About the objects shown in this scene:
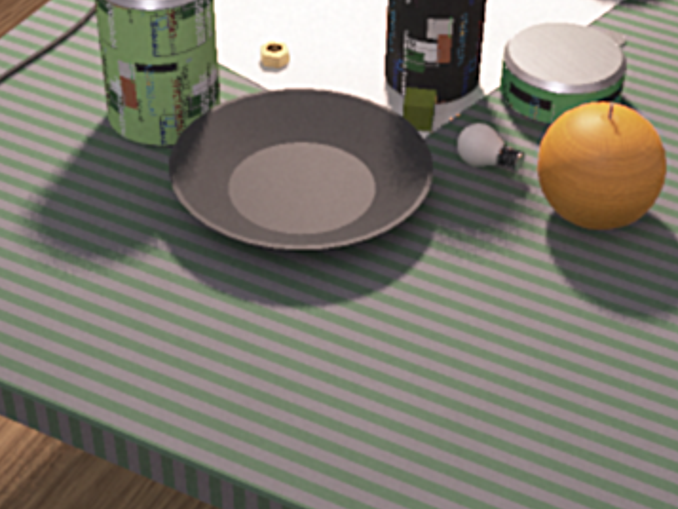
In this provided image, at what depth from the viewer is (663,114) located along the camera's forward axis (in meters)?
0.979

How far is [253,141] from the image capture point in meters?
0.936

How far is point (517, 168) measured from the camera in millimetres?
913

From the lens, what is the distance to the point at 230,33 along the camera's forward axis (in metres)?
1.043

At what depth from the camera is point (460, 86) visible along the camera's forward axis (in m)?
0.970

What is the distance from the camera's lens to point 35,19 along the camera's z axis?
1053mm

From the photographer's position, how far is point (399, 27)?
0.947 meters

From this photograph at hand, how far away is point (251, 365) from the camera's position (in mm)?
794

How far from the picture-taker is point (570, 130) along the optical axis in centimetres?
85.1
